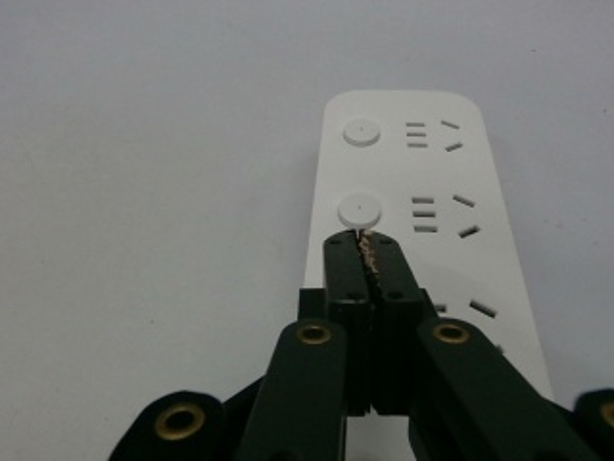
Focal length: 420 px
**Give me the depth of the pale grey tabletop near (104, 193).**
198 millimeters

**farther from camera: the surface at (386, 281) or the long white plastic power strip near (449, 171)?**
the long white plastic power strip near (449, 171)

**Could you check if the surface at (196, 37) is closer to the camera than 100 millimeters? Answer yes or no.**
no

